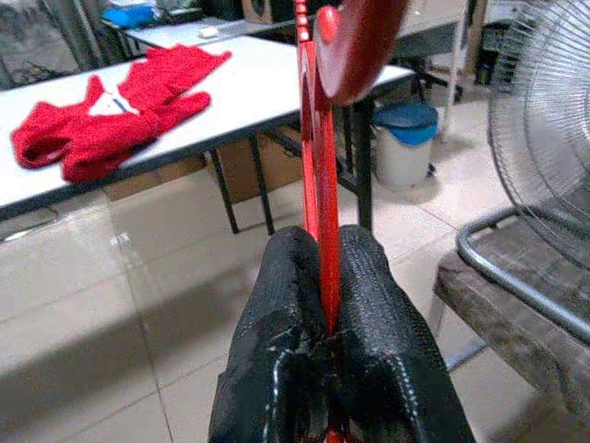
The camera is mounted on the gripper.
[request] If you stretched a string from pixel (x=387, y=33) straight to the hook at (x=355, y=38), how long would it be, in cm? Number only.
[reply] 0.5
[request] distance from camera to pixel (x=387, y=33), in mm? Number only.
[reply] 54
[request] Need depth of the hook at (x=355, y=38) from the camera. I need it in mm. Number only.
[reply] 55
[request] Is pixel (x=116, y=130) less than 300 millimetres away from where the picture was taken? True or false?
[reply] false
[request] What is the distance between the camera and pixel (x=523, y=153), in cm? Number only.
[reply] 51.4
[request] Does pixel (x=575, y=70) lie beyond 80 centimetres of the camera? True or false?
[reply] false
